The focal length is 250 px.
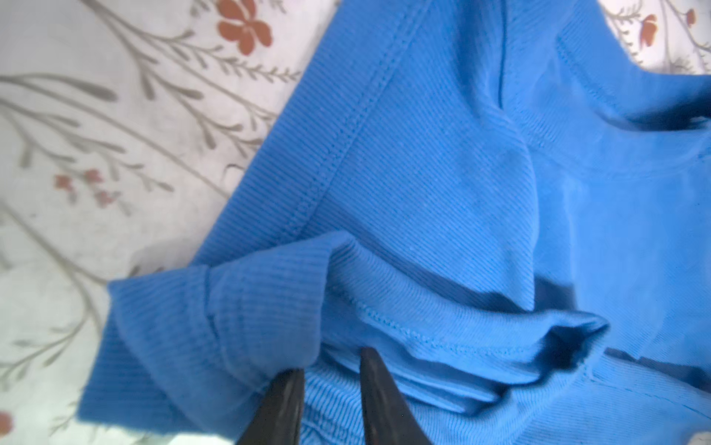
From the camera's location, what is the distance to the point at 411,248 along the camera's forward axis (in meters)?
0.097

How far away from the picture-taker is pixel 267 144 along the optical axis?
7.8 cm

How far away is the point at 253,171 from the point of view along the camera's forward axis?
79 mm

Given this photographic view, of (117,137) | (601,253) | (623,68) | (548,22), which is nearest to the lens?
(117,137)

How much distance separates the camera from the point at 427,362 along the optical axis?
0.110 metres

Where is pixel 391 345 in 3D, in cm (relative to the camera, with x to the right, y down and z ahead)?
(2.3, 4.8, 10.2)

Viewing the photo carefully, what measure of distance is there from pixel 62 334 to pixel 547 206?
189 millimetres

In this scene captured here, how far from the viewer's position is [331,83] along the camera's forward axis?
80 mm

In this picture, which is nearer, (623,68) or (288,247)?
(288,247)

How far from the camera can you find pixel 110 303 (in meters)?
0.074

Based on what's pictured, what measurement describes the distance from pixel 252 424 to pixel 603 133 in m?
0.181

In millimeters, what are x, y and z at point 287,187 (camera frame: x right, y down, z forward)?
(-16, -10, 82)

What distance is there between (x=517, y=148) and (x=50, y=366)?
0.565 ft

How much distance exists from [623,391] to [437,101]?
225mm

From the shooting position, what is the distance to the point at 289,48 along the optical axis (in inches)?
2.94

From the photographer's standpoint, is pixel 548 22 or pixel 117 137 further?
pixel 548 22

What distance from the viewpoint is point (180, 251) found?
77 mm

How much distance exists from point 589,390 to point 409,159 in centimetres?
18.7

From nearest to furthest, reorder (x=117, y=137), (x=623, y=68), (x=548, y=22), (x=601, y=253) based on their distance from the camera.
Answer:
(x=117, y=137) < (x=548, y=22) < (x=623, y=68) < (x=601, y=253)

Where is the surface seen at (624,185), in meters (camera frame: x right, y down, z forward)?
(0.157, -0.018, 0.135)

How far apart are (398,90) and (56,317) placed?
12.2 centimetres

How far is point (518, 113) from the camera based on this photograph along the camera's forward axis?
10.0 cm

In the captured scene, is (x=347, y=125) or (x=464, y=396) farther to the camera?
(x=464, y=396)
